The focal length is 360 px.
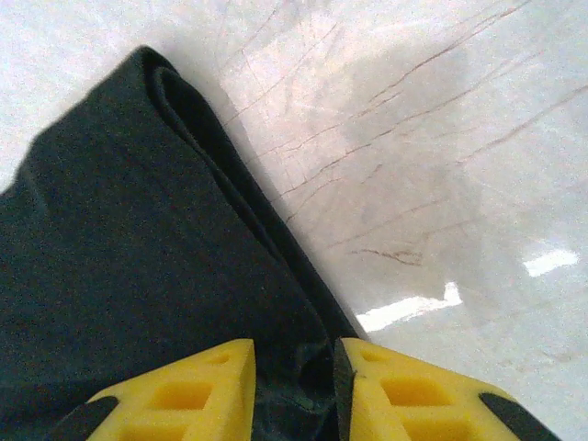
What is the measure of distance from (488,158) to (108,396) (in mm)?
100

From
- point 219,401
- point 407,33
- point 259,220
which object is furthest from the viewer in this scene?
point 259,220

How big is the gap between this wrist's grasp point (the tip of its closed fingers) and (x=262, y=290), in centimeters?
3.2

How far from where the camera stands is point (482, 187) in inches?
3.76

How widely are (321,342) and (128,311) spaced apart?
7.5cm

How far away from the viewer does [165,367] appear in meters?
0.074

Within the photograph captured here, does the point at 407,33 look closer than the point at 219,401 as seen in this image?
No

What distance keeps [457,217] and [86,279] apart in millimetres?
133

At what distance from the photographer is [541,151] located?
0.292 ft

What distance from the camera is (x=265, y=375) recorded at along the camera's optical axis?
130 millimetres

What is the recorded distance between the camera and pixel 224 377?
0.070m

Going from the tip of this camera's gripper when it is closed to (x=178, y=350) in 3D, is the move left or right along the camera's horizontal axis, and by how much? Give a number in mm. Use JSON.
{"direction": "left", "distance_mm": 43}

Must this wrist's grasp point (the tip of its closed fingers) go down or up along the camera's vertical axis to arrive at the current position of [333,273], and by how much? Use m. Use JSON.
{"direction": "up", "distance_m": 0.019}

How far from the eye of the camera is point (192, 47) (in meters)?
0.104

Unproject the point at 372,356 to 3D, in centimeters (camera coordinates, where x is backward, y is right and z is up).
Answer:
(-7.9, 1.8, -3.0)

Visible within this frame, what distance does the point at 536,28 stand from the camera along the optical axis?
0.081 m

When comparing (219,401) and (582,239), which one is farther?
(582,239)

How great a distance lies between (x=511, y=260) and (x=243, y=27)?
9.8 centimetres

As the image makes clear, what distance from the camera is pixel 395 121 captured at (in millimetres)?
96

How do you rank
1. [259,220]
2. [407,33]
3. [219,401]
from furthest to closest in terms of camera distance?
[259,220], [407,33], [219,401]

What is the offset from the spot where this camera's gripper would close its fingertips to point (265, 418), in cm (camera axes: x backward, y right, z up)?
(-4.3, -1.0, -3.9)

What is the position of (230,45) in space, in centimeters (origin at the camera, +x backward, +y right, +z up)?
(-10.1, -1.7, 5.0)

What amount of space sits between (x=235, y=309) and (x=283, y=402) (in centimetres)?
4.0

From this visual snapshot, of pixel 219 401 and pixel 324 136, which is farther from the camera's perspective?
pixel 324 136

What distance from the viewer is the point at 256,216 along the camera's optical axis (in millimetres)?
112

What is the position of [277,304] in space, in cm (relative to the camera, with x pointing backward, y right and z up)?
(-12.0, -0.4, -2.7)

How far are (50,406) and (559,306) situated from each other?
0.642 ft
